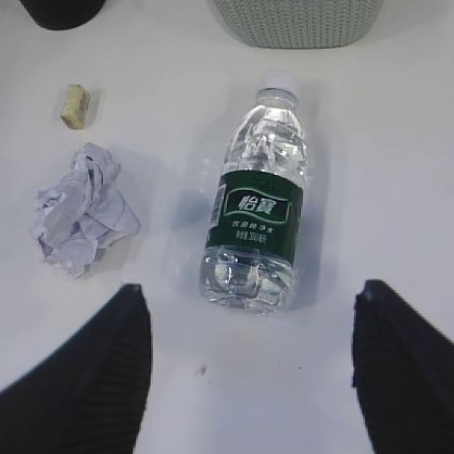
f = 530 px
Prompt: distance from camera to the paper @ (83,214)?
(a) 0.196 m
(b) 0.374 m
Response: b

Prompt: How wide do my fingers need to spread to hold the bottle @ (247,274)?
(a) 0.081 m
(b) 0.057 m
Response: b

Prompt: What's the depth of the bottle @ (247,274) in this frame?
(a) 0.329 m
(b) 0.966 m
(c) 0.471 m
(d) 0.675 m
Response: a

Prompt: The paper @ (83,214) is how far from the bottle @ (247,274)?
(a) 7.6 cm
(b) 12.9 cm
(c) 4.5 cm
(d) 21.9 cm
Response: b

